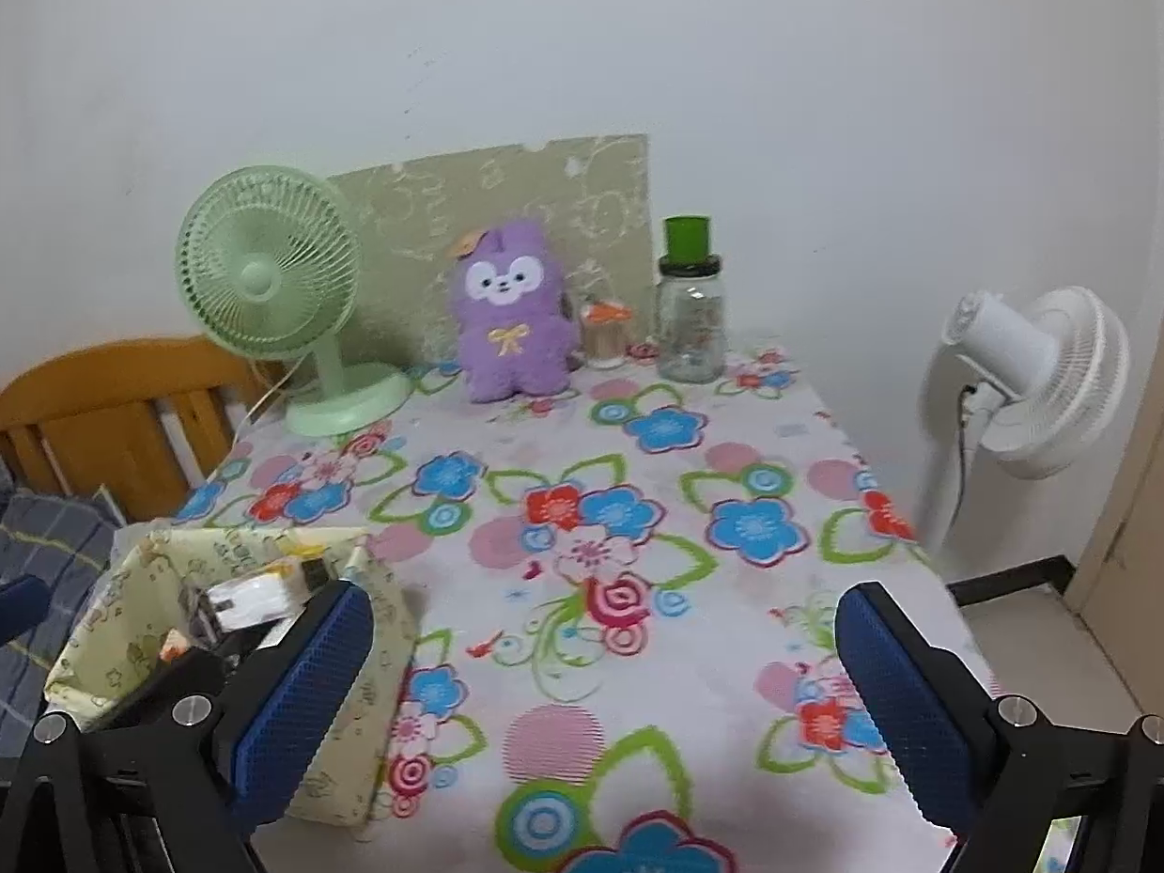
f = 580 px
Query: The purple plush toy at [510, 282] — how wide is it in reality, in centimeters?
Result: roughly 12.6 cm
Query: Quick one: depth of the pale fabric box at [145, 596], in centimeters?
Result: roughly 29.9 cm
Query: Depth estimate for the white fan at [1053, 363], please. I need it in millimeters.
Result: roughly 596 mm
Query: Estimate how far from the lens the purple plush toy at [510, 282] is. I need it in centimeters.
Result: roughly 65.5 cm
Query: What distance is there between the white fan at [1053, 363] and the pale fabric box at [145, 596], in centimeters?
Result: roughly 99.0 cm
